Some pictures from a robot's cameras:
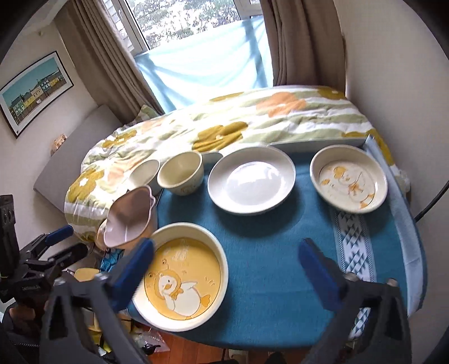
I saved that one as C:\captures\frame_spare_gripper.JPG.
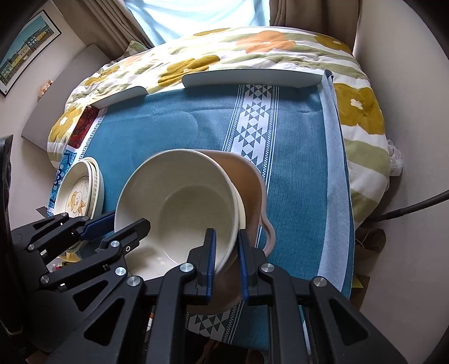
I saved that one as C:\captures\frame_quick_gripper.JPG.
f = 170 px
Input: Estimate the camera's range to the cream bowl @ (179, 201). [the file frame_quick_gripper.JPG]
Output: About 6.4 inches
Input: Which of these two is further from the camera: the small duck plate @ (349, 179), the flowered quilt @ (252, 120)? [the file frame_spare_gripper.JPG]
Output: The flowered quilt
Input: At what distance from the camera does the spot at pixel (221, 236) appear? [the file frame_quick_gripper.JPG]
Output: About 5.6 inches
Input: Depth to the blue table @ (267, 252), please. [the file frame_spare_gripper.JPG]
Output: About 10.4 inches
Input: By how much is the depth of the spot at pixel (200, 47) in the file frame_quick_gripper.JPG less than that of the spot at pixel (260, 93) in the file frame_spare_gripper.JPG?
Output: 10.7 inches
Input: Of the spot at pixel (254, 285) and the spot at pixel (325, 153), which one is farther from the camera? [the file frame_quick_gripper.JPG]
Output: The spot at pixel (325, 153)
